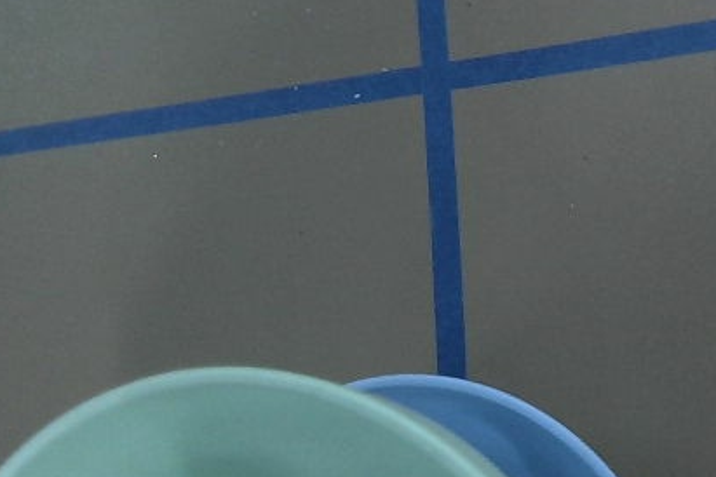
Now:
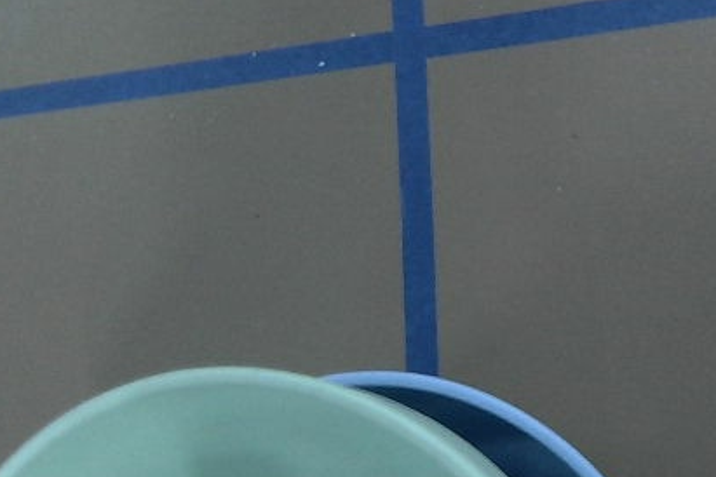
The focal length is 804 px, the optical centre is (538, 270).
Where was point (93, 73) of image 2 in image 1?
[146, 106]
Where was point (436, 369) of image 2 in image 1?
[463, 369]
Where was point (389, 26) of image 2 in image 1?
[417, 62]
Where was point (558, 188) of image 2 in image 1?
[571, 205]
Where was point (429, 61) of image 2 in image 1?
[454, 93]
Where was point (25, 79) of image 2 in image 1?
[83, 111]
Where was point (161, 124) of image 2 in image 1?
[210, 151]
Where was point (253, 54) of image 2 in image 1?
[294, 88]
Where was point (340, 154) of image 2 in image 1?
[375, 176]
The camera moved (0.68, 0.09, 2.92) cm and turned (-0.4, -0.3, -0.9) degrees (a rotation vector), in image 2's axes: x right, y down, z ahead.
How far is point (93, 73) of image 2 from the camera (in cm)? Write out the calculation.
Same point in image 1: (146, 106)
Lens distortion: small
With the camera's turn undone = (146, 106) rotated by (0.4, 0.3, 0.9) degrees = (153, 94)
Disparity in x = 153 - 93 = 60 px
Pixels from centre = 153 - 538 = -385 px
Depth = (focal length * move right - pixels from centre * move ahead) / disparity = (804 * 0.68 - (-385) * 2.92) / 60 = (546.72 - (-1124.2)) / 60 = 1670.92 / 60 = 27.8 cm
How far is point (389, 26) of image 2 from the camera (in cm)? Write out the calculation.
Same point in image 1: (417, 62)
Lens distortion: small
With the camera's turn undone = (417, 62) rotated by (0.4, 0.3, 0.9) degrees = (424, 54)
Disparity in x = 424 - 389 = 35 px
Pixels from centre = 424 - 538 = -114 px
Depth = (focal length * move right - pixels from centre * move ahead) / disparity = (804 * 0.68 - (-114) * 2.92) / 35 = (546.72 - (-332.88)) / 35 = 879.6 / 35 = 25.1 cm
